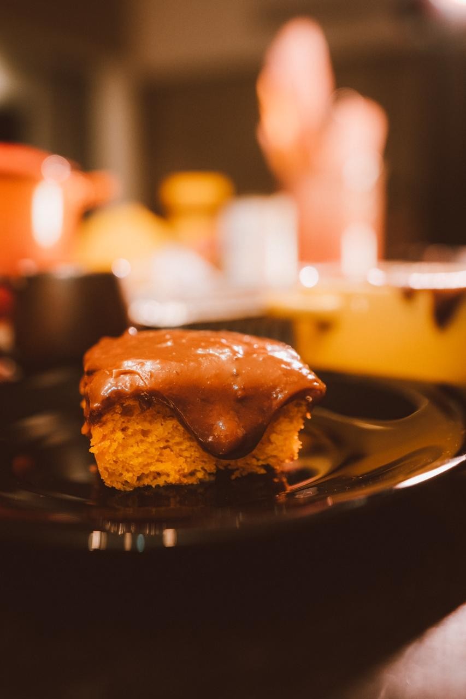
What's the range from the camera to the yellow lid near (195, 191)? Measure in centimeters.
90.2
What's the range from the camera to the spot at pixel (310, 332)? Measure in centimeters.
51.8
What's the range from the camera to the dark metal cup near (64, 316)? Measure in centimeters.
49.5
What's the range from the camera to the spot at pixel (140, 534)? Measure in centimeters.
33.3
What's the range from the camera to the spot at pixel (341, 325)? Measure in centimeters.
50.7
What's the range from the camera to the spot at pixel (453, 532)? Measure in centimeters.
37.4
